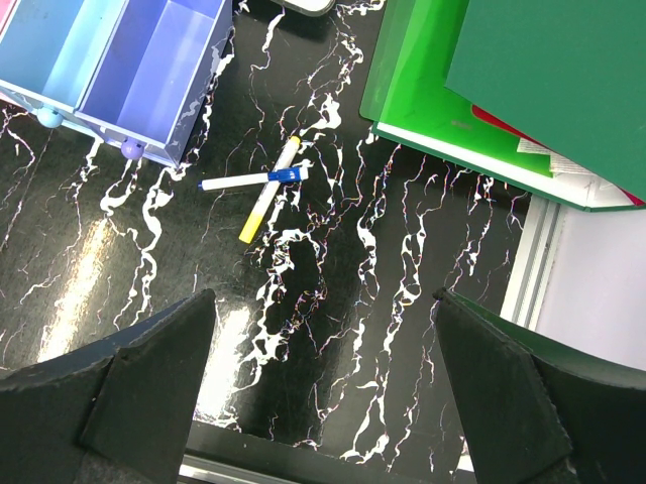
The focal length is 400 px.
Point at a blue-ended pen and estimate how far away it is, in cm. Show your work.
Position in the image: (286, 175)
Edges: (200, 187), (307, 172)
Apparent size = √((307 − 200)² + (187 − 172)²) = 108 px
Real size ≈ 10.9 cm
Depth = focal length × real size / apparent size = 400 × 10.9 / 108 = 40.4 cm
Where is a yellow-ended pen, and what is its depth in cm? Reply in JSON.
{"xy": [290, 150], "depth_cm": 41.9}
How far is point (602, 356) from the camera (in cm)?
41.3
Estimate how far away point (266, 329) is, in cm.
41.0
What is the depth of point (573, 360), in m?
0.080
